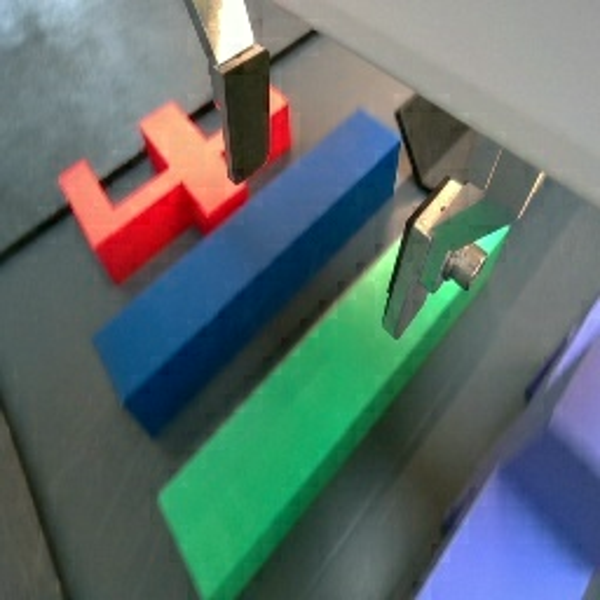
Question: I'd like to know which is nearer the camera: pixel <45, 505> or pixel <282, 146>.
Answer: pixel <45, 505>

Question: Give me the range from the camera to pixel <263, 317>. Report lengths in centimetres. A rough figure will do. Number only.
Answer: 22

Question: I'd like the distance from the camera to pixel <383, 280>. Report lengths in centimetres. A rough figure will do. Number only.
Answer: 19

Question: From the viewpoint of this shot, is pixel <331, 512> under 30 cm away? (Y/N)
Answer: Y

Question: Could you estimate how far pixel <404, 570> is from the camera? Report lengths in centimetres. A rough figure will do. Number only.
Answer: 16

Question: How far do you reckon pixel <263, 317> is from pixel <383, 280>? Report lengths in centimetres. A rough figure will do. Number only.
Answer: 7

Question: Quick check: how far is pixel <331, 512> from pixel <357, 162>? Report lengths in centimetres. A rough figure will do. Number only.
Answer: 15

